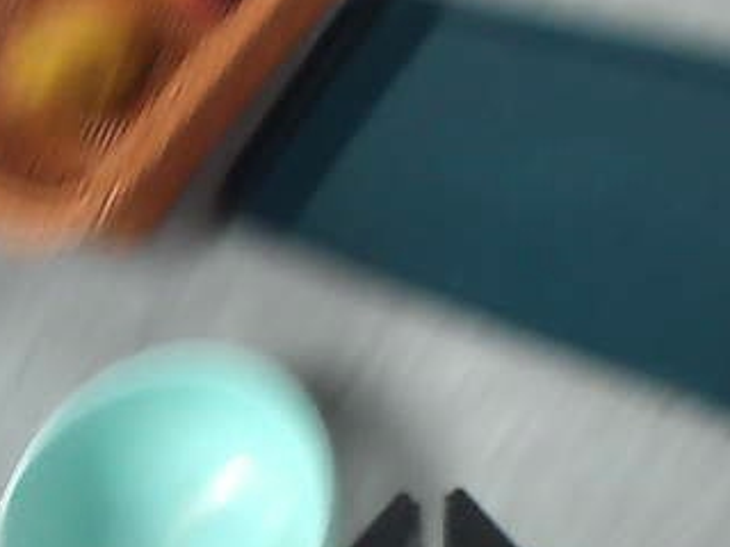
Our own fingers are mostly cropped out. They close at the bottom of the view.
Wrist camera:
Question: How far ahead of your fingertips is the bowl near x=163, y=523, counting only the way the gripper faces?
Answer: 9 inches

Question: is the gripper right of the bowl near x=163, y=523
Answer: yes

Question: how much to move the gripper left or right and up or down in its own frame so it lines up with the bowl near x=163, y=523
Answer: left: 4 inches, then down: 6 inches

